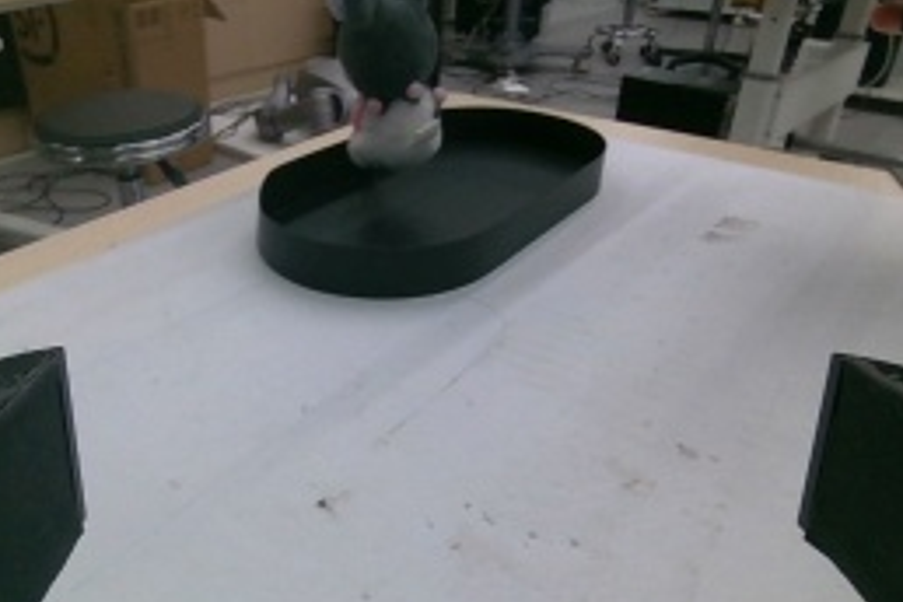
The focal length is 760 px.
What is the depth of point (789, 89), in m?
1.951
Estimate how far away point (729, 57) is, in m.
3.322
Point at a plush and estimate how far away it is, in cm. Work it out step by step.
Position in the image: (386, 33)
Endpoints: (342, 61), (436, 51)
Size in pixels = √((436 − 342)² + (61 − 51)²) = 95 px
Actual size ≈ 5.6 cm
Distance = focal length × actual size ÷ size in pixels = 760 × 5.6 ÷ 95 = 44.8 cm
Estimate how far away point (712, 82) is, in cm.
204.8
